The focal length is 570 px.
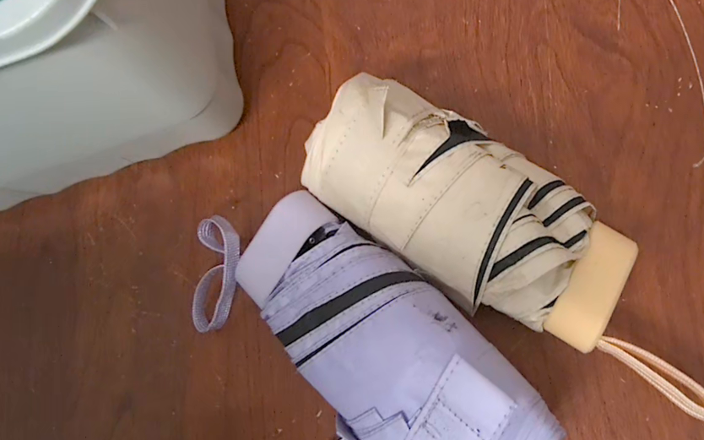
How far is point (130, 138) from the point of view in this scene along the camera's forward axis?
0.988ft

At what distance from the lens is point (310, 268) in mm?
268

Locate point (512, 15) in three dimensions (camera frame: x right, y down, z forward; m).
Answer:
(0.088, -0.106, 0.298)

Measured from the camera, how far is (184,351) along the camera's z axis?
0.32m

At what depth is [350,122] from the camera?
26.8 cm

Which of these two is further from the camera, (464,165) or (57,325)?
(57,325)

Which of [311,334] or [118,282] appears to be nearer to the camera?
[311,334]

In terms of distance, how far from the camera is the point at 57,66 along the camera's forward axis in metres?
0.23

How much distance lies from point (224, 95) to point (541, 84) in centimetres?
16.2

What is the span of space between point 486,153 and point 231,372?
16.3cm

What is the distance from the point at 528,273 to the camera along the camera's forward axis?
226mm

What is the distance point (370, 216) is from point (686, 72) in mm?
176

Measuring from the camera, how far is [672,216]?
24.9 cm

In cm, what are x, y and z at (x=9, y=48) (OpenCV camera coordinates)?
(-9.7, -4.8, 19.9)

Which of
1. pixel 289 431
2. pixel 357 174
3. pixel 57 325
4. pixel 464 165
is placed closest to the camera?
pixel 464 165

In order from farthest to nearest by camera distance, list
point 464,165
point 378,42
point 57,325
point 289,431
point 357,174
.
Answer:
point 57,325, point 378,42, point 289,431, point 357,174, point 464,165

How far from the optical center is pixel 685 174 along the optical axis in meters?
0.25

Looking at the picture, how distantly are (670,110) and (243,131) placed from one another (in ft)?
0.75

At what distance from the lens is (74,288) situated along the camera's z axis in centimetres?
34.9

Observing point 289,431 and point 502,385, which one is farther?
point 289,431

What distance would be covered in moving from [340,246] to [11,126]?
132mm

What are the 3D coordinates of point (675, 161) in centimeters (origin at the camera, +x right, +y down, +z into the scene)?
(16.0, -2.7, 25.3)

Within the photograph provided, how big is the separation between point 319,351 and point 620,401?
137 mm
